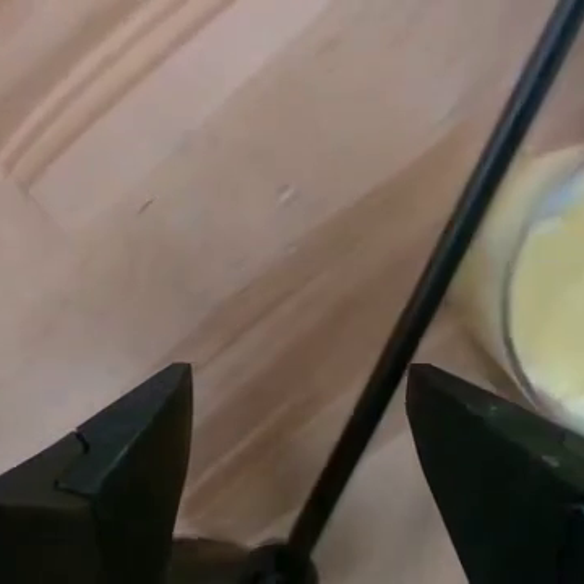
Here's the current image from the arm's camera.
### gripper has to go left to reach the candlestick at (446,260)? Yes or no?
No.

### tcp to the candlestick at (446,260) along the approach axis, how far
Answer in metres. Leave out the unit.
0.020

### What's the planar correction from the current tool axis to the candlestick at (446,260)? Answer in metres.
right by 0.032 / up by 0.021

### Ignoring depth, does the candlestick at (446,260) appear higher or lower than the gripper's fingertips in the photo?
Higher.

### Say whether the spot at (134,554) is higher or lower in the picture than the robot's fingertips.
Lower.

